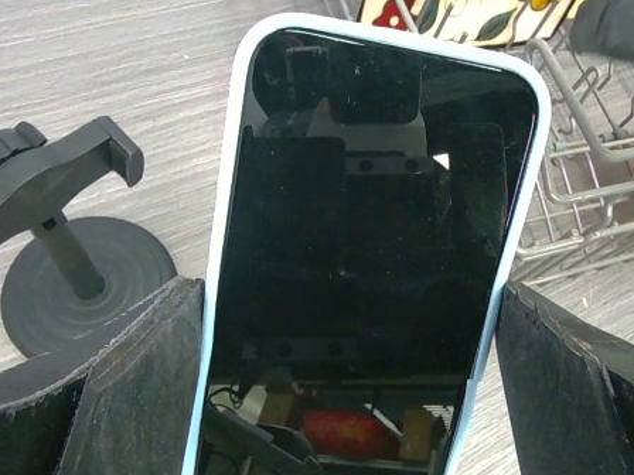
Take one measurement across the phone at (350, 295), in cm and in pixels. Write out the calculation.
True size ~ 7.4 cm
Edges: (206, 275), (496, 316)
Size in pixels = sqrt((496 - 206)**2 + (316 - 275)**2) = 293 px
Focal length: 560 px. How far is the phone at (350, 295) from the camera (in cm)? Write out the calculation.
Depth = focal length * true size / size in pixels = 560 * 7.4 / 293 = 14.1 cm
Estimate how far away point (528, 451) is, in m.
0.125
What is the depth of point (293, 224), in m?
0.136
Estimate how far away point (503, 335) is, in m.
0.147
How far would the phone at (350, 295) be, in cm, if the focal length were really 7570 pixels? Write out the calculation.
Depth = focal length * true size / size in pixels = 7570 * 7.4 / 293 = 191.2 cm
